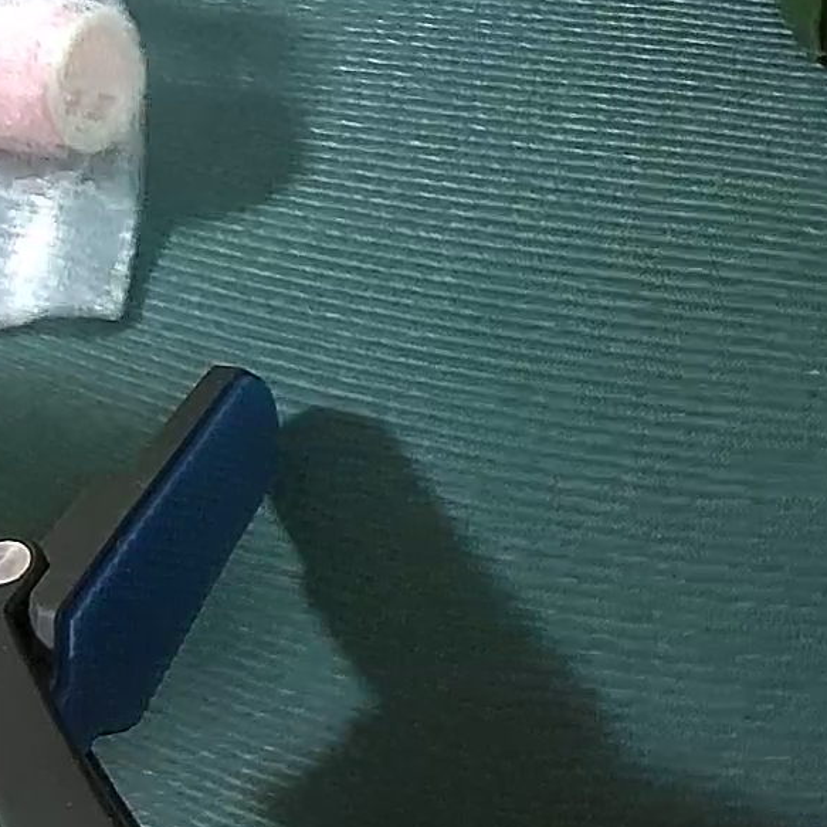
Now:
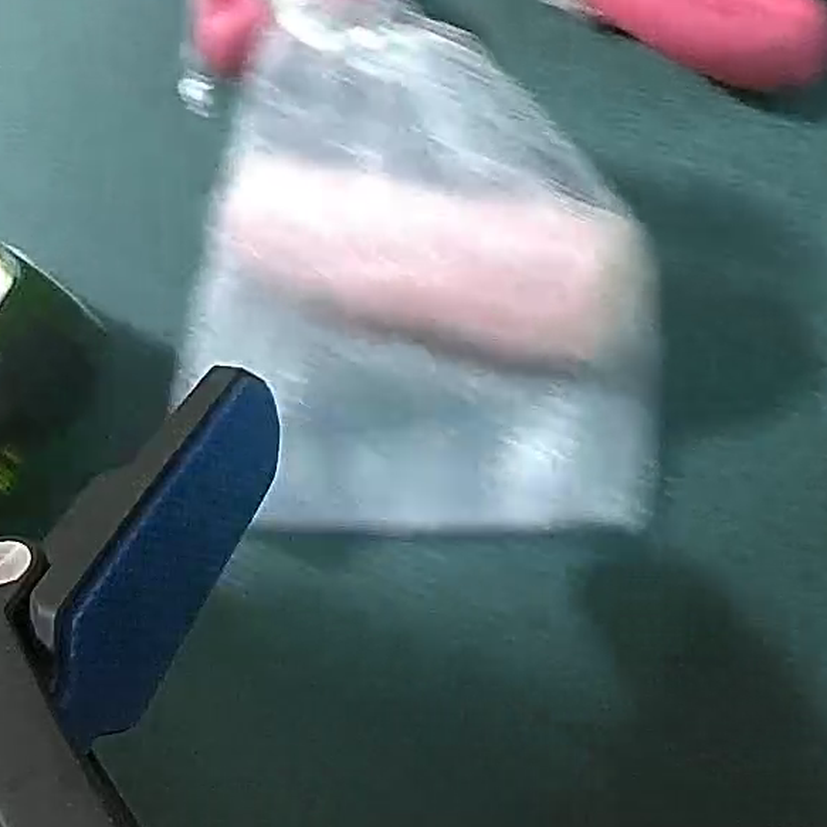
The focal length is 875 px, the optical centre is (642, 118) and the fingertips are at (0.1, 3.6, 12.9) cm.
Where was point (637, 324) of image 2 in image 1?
[110, 107]
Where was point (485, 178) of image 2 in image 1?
out of view
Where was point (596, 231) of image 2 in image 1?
[74, 18]
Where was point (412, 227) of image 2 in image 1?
out of view
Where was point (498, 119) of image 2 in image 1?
out of view
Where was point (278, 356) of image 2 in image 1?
out of view
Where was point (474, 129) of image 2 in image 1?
out of view
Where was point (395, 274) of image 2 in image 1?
out of view
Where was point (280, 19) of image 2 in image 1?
out of view
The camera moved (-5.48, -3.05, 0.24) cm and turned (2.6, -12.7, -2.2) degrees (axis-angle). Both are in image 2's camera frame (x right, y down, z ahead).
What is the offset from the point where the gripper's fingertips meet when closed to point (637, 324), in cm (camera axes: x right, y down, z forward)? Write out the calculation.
Same point in image 1: (110, 107)
Lens distortion: too large to triangulate
Depth ≈ 13.6 cm
Right of the camera = (x - centre x) * depth / focal length = (637 - 642) * 13.6 / 875 = -0.1 cm
Down from the camera = (y - centre y) * depth / focal length = (324 - 118) * 13.6 / 875 = 3.2 cm
Offset = (right, down, depth) - fingertips = (-0.1, 3.2, 13.6) - (0.1, 3.6, 12.9) = (-0.2, -0.4, 0.7) cm
Is that point where the fingertips would close? maybe
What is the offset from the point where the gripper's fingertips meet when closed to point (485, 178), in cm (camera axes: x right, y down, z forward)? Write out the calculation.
Same point in image 1: out of view, so can't triangulate
Depth ≈ 13.3 cm
Right of the camera = (x - centre x) * depth / focal length = (485 - 642) * 13.3 / 875 = -2.4 cm
Down from the camera = (y - centre y) * depth / focal length = (178 - 118) * 13.3 / 875 = 0.9 cm
Offset = (right, down, depth) - fingertips = (-2.4, 0.9, 13.3) - (0.1, 3.6, 12.9) = (-2.5, -2.7, 0.4) cm
Is that point where the fingertips would close? no
